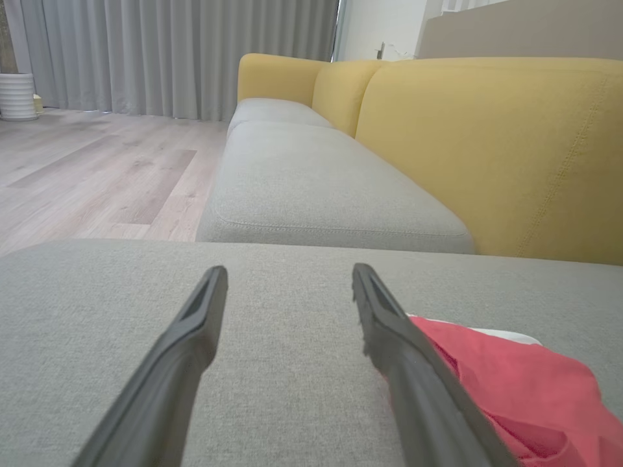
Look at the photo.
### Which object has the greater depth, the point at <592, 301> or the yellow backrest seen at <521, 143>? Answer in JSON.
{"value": "yellow backrest seen at <521, 143>"}

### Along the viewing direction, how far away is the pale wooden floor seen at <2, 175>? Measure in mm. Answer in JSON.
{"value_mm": 1413}

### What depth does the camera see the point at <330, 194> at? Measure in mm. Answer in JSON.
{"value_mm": 670}

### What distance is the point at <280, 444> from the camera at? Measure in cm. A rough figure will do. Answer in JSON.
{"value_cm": 19}

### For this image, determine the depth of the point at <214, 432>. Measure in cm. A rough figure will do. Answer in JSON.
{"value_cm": 19}

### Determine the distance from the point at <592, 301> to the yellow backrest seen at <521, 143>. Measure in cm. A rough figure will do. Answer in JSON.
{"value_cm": 36}

